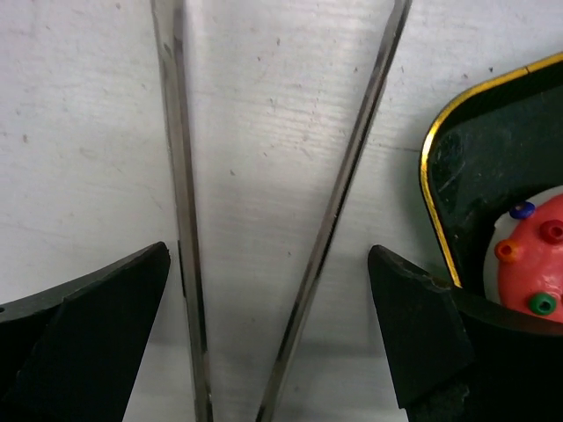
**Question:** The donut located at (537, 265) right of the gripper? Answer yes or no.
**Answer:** yes

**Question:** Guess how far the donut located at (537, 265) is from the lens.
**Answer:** 11.5 centimetres

